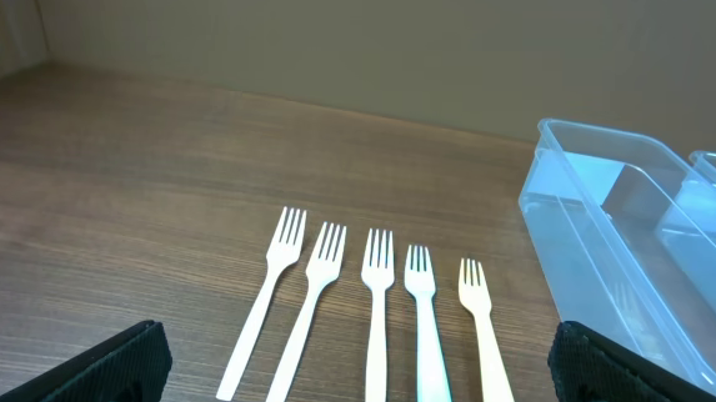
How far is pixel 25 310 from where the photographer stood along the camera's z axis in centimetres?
27.4

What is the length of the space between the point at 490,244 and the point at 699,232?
20.7 centimetres

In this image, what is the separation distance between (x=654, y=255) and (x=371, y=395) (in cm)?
35.3

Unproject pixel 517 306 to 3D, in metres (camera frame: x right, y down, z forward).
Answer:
(0.134, 0.088, 0.338)

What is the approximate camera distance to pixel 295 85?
24.09 inches

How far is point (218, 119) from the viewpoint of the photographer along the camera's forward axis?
1.775 feet

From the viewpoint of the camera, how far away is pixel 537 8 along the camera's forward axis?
0.511m

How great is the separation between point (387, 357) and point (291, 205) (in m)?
0.186

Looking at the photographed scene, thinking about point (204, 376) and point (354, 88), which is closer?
point (204, 376)

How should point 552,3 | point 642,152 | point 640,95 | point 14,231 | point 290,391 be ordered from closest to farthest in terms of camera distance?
point 290,391, point 14,231, point 642,152, point 552,3, point 640,95

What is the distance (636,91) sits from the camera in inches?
21.79

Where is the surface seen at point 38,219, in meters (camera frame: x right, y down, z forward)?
(-0.272, 0.015, 0.345)

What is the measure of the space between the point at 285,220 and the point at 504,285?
208 millimetres

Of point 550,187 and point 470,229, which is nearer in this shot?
point 550,187

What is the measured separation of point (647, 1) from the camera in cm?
49.1

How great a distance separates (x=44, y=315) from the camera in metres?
0.273

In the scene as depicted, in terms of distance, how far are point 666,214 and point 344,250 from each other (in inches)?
13.68

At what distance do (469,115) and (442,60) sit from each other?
0.093 metres

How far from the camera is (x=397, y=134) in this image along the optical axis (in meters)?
0.575

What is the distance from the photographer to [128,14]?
0.582m

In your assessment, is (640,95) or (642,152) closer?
(642,152)

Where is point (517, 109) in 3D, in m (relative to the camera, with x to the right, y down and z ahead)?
(0.235, -0.135, 0.589)

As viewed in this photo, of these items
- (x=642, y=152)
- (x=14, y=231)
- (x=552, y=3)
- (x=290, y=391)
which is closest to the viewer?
(x=290, y=391)
